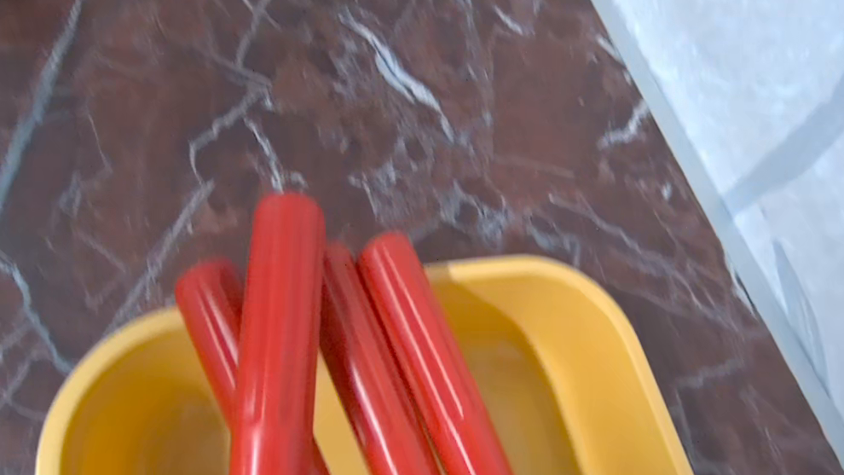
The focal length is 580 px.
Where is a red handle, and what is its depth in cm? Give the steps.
Location: (394, 274)
Endpoints: (408, 389), (466, 364)
Apparent span = √((466 - 408)² + (389 - 364)²) = 63 px
Physical span ≈ 2.4 cm
Depth = focal length · physical span / apparent span = 580 · 2.4 / 63 = 22.1 cm
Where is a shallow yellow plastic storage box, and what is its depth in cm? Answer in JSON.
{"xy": [132, 448], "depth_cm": 25.4}
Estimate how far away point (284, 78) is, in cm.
38.4
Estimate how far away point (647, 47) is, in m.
0.49
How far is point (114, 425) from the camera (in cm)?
24.0
